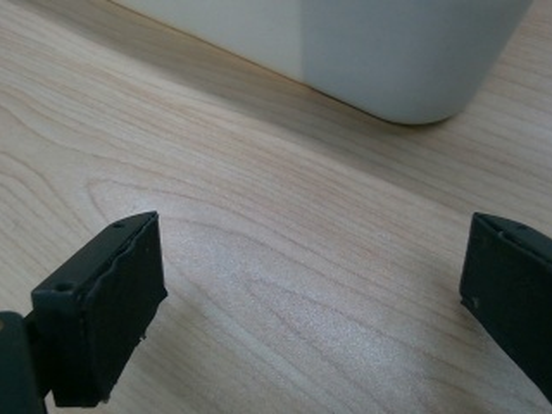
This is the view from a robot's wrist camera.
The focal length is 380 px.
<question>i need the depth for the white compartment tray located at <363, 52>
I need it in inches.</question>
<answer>Roughly 4.5 in</answer>
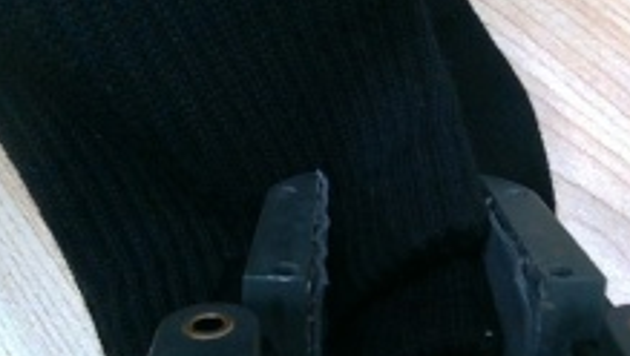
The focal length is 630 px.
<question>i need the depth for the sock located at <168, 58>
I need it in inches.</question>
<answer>Roughly 3.2 in</answer>
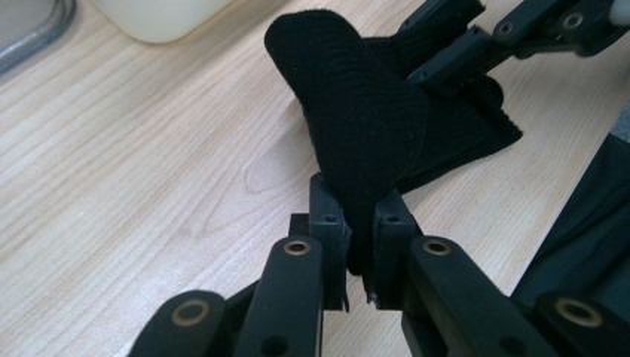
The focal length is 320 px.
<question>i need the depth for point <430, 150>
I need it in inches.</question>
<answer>Roughly 6.4 in</answer>
